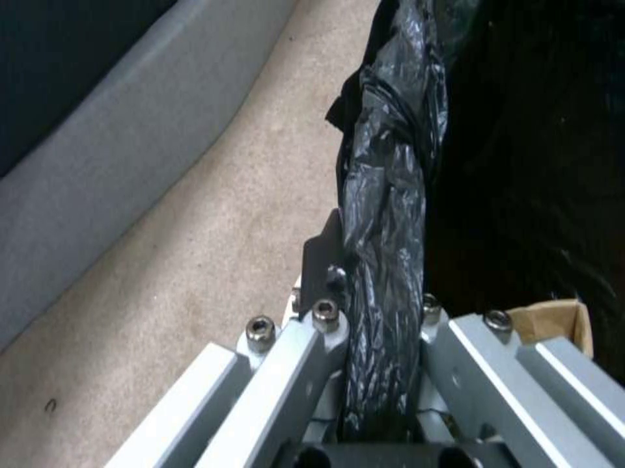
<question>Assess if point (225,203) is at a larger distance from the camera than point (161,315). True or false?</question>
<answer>True.</answer>
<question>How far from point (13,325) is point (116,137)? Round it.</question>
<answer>Approximately 28 cm.</answer>
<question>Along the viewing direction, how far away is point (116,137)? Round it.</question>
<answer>Approximately 47 cm.</answer>
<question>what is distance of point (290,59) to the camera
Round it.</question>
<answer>Approximately 69 cm.</answer>
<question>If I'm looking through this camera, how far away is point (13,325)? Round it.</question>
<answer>Approximately 49 cm.</answer>
